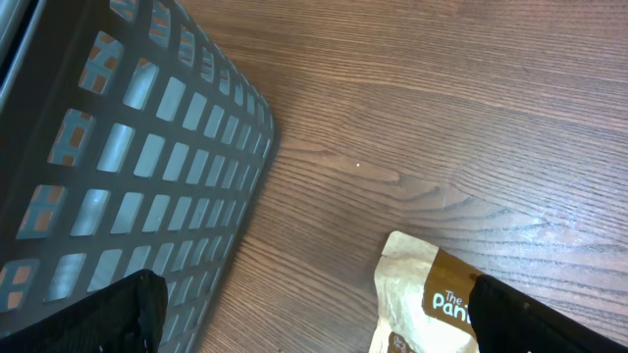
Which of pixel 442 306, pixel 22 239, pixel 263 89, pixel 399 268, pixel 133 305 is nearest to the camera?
pixel 133 305

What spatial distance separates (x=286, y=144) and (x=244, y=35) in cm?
16.5

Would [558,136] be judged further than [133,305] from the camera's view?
Yes

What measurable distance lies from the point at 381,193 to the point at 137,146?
0.226 m

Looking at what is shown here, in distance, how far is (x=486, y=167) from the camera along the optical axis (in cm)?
29.6

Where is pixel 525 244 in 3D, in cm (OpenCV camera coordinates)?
(18.5, 5.9, 27.7)

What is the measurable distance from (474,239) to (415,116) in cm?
13.2

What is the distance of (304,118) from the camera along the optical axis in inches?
14.49

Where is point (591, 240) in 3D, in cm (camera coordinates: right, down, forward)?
(22.9, 5.3, 26.2)

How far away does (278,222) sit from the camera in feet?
1.182

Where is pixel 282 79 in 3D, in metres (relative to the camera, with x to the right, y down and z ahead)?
(-0.040, -0.118, 0.386)

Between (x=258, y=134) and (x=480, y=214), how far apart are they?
22.0 cm

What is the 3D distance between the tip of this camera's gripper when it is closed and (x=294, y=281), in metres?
0.261

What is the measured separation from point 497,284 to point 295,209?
0.280m

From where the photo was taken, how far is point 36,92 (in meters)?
0.122

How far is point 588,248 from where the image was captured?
0.261 m

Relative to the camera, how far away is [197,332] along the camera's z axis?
0.336m

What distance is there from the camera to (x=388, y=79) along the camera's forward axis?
0.341m

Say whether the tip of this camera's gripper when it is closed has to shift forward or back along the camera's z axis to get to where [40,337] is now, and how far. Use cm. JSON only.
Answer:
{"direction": "back", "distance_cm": 3.7}

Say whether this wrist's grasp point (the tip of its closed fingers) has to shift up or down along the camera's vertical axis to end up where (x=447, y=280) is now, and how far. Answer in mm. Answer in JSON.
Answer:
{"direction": "down", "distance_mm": 50}

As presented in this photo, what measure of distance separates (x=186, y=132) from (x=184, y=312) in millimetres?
178

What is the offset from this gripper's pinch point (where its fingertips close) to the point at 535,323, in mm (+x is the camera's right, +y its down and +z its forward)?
(49, -2, -27)

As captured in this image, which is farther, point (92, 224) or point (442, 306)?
point (442, 306)

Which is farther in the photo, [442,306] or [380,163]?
[380,163]

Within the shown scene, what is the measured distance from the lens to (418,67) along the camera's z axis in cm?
33.2

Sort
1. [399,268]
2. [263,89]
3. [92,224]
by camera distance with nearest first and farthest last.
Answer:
[92,224], [399,268], [263,89]

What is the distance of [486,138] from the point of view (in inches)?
11.81
